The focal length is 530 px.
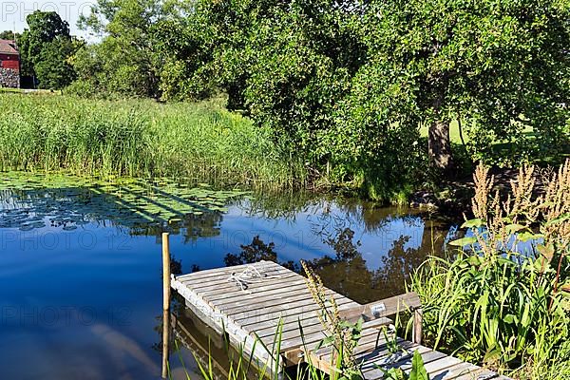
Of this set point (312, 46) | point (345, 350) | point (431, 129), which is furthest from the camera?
point (431, 129)

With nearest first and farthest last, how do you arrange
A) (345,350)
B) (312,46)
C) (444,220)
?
(345,350) → (312,46) → (444,220)

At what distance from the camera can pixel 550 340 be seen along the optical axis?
151 inches

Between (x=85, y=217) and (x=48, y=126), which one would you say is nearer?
(x=85, y=217)

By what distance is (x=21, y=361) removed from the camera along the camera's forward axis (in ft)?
14.1

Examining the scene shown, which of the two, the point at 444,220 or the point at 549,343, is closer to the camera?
the point at 549,343

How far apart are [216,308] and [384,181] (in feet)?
20.3

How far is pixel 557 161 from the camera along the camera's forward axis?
11203mm

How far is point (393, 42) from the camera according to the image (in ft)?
21.5

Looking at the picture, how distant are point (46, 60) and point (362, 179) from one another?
39976 mm

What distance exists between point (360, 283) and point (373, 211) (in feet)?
12.0

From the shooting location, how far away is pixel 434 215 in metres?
9.49

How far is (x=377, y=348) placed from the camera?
3.94 m

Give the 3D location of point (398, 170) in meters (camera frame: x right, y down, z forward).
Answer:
(2.17, -0.37, 10.20)

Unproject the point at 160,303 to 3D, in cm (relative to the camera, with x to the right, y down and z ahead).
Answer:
(-129, 117, 548)

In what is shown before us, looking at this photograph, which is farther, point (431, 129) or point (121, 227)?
point (431, 129)

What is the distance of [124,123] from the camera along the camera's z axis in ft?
38.1

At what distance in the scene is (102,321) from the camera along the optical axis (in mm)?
5031

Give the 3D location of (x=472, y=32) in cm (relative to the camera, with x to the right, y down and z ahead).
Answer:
(212, -178, 603)

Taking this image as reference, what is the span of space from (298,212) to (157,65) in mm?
23631

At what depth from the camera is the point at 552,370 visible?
3.61m

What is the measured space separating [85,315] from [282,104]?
4106 millimetres

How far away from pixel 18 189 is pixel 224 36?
465 cm
